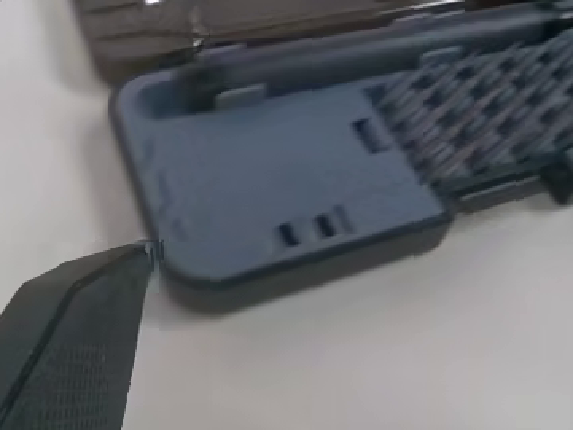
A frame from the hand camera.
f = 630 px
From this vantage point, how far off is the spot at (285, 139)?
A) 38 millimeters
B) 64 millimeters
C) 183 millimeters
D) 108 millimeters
C) 183 millimeters
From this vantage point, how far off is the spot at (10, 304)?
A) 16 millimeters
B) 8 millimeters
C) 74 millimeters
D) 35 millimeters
C) 74 millimeters
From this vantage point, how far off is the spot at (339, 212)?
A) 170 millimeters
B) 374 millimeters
A) 170 millimeters
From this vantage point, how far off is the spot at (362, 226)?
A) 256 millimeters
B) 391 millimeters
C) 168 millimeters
C) 168 millimeters
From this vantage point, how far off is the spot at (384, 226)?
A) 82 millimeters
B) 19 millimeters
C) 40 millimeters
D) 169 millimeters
D) 169 millimeters
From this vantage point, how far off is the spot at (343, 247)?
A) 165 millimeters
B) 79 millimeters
A) 165 millimeters
